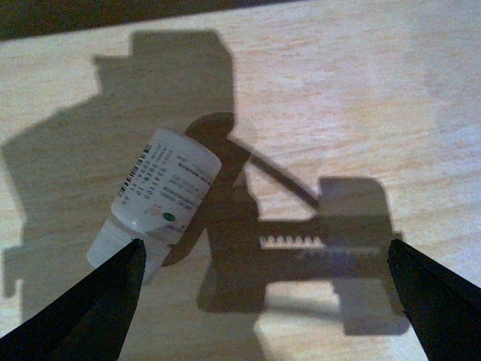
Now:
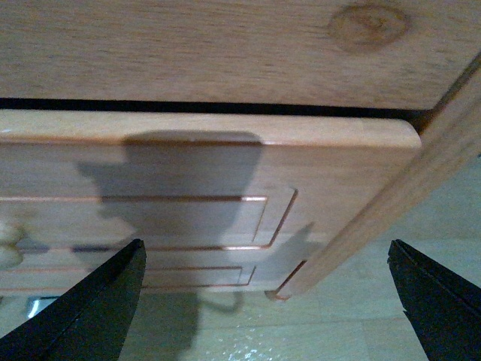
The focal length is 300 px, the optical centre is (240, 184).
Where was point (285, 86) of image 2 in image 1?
out of view
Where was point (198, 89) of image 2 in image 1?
out of view
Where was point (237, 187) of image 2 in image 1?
out of view
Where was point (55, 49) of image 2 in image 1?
out of view
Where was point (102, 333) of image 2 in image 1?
on the gripper
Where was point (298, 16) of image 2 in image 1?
out of view
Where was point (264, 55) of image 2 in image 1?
out of view
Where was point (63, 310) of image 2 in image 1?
on the gripper
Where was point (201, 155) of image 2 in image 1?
out of view
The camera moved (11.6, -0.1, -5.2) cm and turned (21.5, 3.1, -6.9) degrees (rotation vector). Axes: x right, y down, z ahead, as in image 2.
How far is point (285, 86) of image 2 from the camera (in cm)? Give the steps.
Match in image 1: out of view, so can't triangulate
Depth by eye ~ 9.6 cm
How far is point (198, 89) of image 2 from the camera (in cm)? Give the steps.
Match in image 1: out of view, so can't triangulate
Depth by eye ~ 9.6 cm
